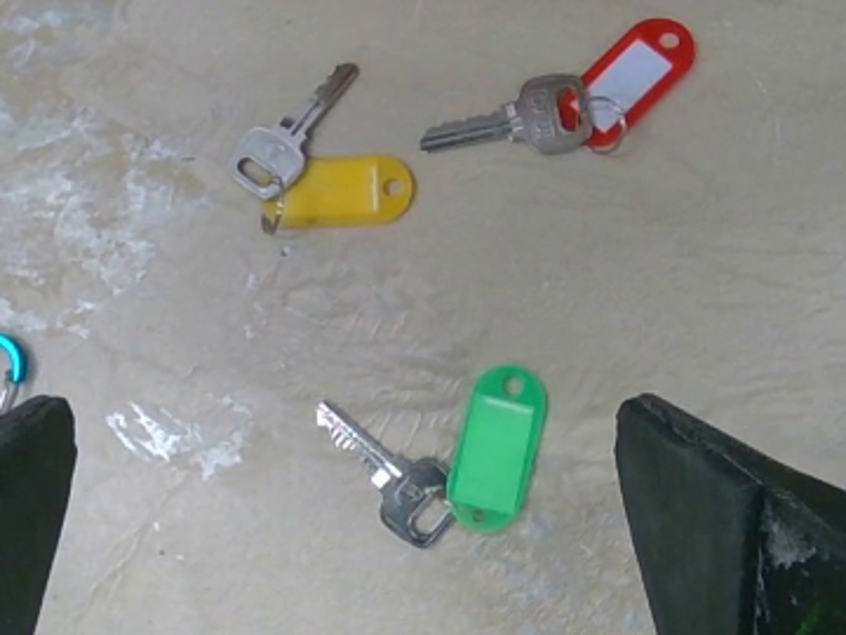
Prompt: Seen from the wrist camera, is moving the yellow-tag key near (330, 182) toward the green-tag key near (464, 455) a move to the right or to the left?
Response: Right.

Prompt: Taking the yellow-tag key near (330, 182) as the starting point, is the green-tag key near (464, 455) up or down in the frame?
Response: Down.

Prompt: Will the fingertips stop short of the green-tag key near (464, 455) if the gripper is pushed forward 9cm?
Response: No.

